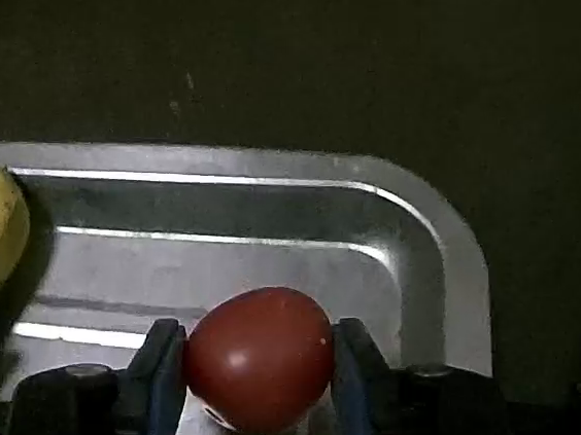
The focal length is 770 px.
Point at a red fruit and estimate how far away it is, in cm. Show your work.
Position in the image: (258, 362)
Endpoints: (210, 409), (316, 303)
Apparent size = √((316 - 210)² + (409 - 303)²) = 150 px
Actual size ≈ 2.9 cm
Distance from the camera = focal length × actual size / apparent size = 770 × 2.9 / 150 = 14.9 cm
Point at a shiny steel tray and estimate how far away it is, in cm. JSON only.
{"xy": [137, 232], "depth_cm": 22.4}
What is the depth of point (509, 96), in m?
0.250
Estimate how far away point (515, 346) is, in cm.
19.6
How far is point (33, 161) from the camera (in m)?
0.224
